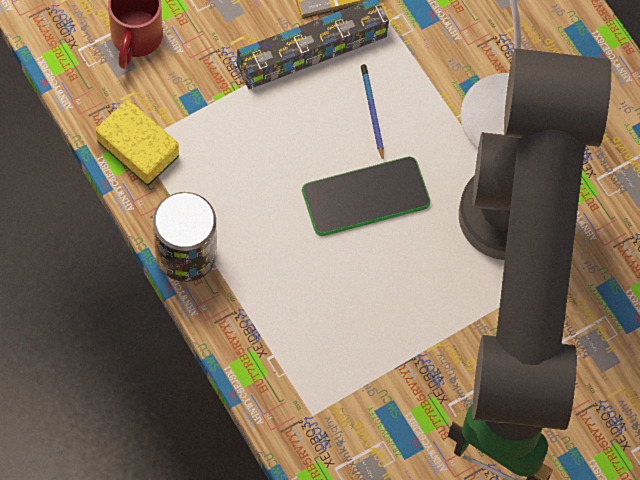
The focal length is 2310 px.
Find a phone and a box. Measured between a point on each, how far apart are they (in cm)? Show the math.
Phone: pixel (365, 196), depth ≈ 280.8 cm
Box: pixel (312, 43), depth ≈ 284.2 cm
Gap across the image ≈ 20.0 cm
Depth gap = 284.2 - 280.8 = 3.4 cm
Distance = sqrt(gap across the image^2 + depth gap^2) = sqrt(20.0^2 + 3.4^2) = 20.3 cm
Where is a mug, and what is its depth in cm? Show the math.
Pixel: (135, 27)
Edge pixels: (111, 34), (162, 32)
Span in the image = sqrt((162 - 111)^2 + (34 - 32)^2) = 51 px
Actual span ≈ 6.3 cm
Depth = focal length * actual span / span in the image = 2310 * 6.3 / 51 = 285.4 cm
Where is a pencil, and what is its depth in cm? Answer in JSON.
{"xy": [372, 110], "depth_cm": 285.3}
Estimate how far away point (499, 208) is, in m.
2.684
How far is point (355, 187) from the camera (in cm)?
281.2
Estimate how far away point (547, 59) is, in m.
2.291
